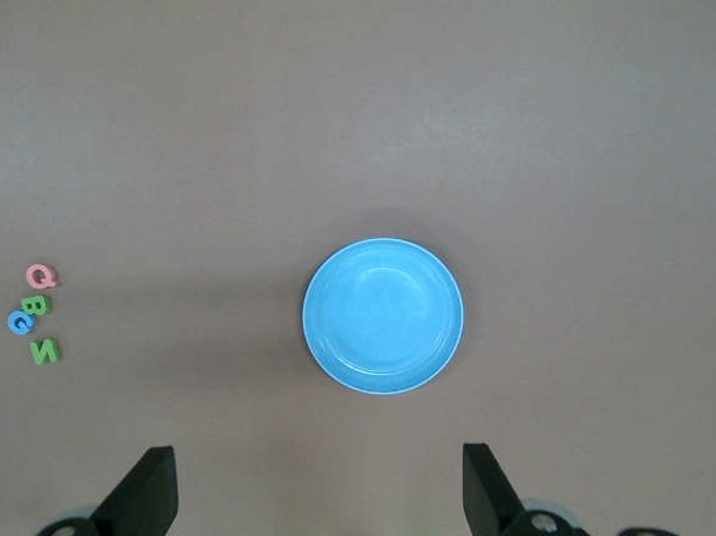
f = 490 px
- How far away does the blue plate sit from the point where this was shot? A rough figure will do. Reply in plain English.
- Seen from the camera, the blue plate lies at a depth of 61 centimeters.
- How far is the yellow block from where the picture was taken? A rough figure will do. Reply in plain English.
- No yellow block in view, so I can't say.
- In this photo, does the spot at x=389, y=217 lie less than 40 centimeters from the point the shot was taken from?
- Nope
